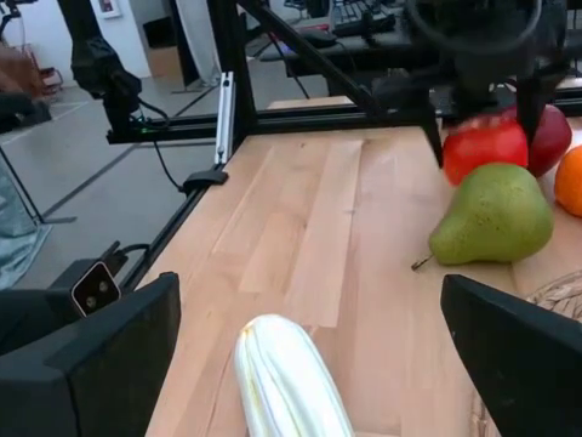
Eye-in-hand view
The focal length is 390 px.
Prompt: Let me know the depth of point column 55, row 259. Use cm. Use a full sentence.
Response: In this image, the depth of point column 55, row 259 is roughly 182.1 centimeters.

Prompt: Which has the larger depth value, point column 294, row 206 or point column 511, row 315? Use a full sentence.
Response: Of point column 294, row 206 and point column 511, row 315, the one farther from the camera is point column 294, row 206.

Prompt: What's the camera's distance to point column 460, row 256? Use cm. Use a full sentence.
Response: The depth at point column 460, row 256 is 33.1 centimeters.

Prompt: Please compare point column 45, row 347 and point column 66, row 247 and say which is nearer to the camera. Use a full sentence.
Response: Looking at point column 45, row 347 and point column 66, row 247, the camera sits closer to point column 45, row 347.

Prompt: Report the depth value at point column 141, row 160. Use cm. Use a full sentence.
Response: The distance between the lens and point column 141, row 160 is 272.0 centimeters.

